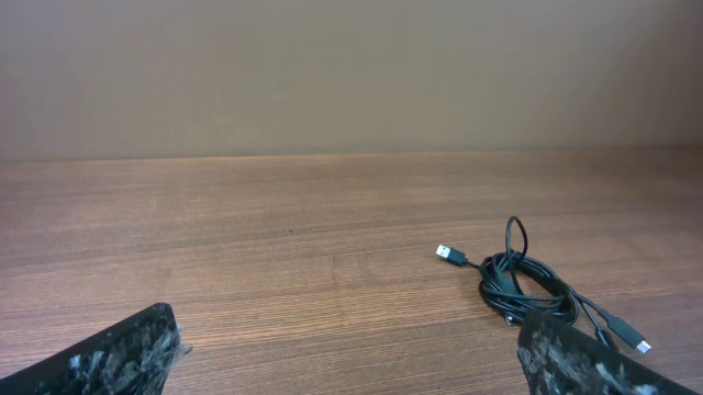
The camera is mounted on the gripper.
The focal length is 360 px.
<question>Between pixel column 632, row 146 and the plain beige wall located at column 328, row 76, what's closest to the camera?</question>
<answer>plain beige wall located at column 328, row 76</answer>
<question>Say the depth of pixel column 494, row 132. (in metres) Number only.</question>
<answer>0.694</answer>
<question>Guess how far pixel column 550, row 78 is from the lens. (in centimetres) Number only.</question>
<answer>66.0</answer>
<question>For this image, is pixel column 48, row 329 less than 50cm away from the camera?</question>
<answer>yes</answer>
